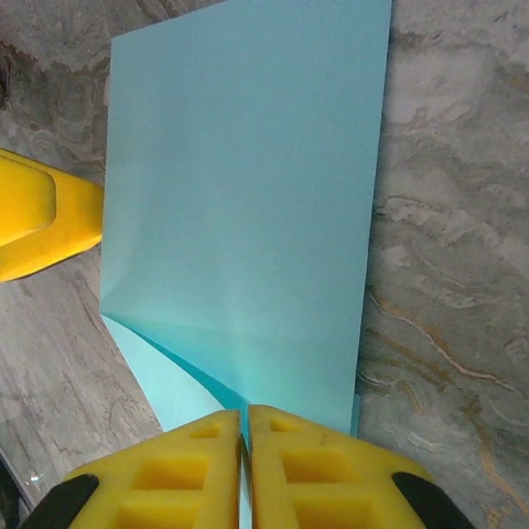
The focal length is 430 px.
the cyan-blue paper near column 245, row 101 forward offset from the jaw tips along the gripper's axis: 66 millimeters
